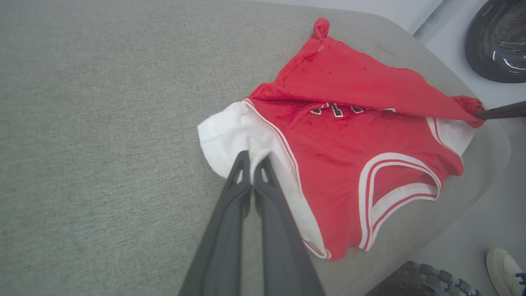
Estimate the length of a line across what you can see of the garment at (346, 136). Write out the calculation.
Real size ≈ 23.1 cm
Endpoints: (285, 66), (406, 203)
Size in pixels = √((406 − 285)² + (203 − 66)²) = 183 px
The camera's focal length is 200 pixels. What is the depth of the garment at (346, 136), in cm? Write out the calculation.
Depth = focal length × real size / size in pixels = 200 × 23.1 / 183 = 25.2 cm
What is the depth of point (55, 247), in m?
0.135
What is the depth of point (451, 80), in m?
0.449
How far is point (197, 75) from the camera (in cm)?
24.2
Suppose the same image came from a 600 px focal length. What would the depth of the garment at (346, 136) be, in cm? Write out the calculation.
Depth = focal length × real size / size in pixels = 600 × 23.1 / 183 = 75.7 cm
